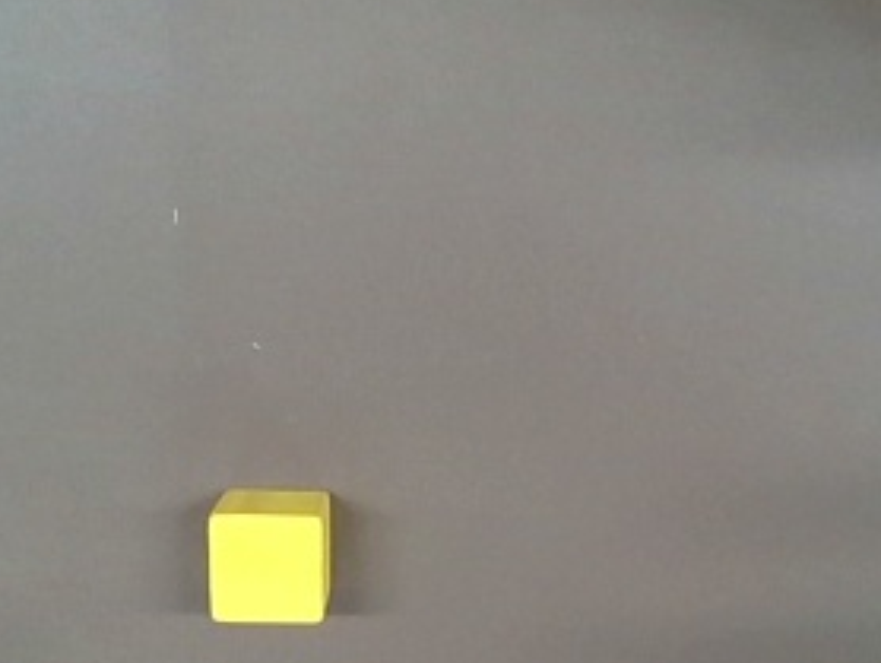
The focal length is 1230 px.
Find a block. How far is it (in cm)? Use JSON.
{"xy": [270, 556], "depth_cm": 53.4}
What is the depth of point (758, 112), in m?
0.546
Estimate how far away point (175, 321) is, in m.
0.563
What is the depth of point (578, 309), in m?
0.564
